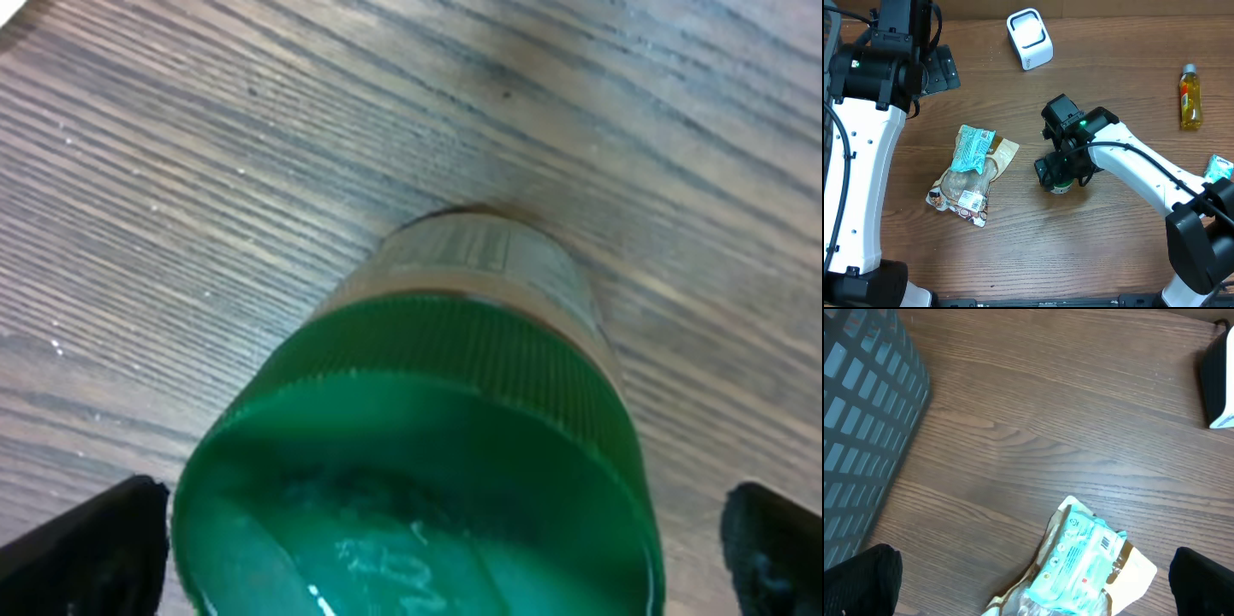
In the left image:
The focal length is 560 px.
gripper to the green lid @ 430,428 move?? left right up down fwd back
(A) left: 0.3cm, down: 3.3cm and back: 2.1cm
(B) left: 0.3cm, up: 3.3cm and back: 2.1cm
B
